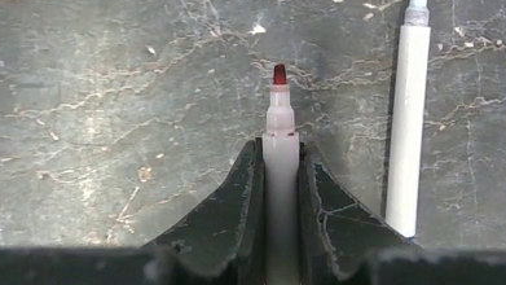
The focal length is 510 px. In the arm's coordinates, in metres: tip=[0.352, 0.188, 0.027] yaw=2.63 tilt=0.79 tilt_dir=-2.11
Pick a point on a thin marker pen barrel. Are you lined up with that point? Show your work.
Thin marker pen barrel: at (282, 218)
Where the gripper would land if lowered straight down: (283, 158)
Gap right in the picture ≈ 0.000 m
Gap up in the picture ≈ -0.008 m
Picture right, in the arm's axes = (cos(yaw), sin(yaw)) = (cos(2.63), sin(2.63)) = (-0.872, 0.490)
Picture up, in the arm's axes = (-sin(yaw), cos(yaw)) = (-0.490, -0.872)
Move = gap right * picture right + gap up * picture up = 0.000 * (-0.872, 0.490) + (-0.008) * (-0.490, -0.872) = (0.004, 0.007) m
Goal = tip + move = (0.352, 0.188) + (0.004, 0.007) = (0.356, 0.195) m
Length of the move = sqrt(0.004^2 + 0.007^2) = 0.008 m
Lined up (within 0.02 m)? 0.008 < 0.02, so yes
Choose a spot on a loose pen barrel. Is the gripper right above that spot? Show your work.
Loose pen barrel: at (408, 126)
Where the gripper would land if lowered straight down: (283, 158)
Gap right in the picture ≈ 0.040 m
Gap up in the picture ≈ 0.009 m
Picture right, in the arm's axes = (cos(yaw), sin(yaw)) = (cos(2.63), sin(2.63)) = (-0.872, 0.490)
Picture up, in the arm's axes = (-sin(yaw), cos(yaw)) = (-0.490, -0.872)
Move = gap right * picture right + gap up * picture up = 0.040 * (-0.872, 0.490) + 0.009 * (-0.490, -0.872) = (-0.039, 0.012) m
Goal = tip + move = (0.352, 0.188) + (-0.039, 0.012) = (0.313, 0.200) m
Length of the move = sqrt((-0.039)^2 + 0.012^2) = 0.041 m
Lined up (within 0.02 m)? 0.041 >= 0.02, so no
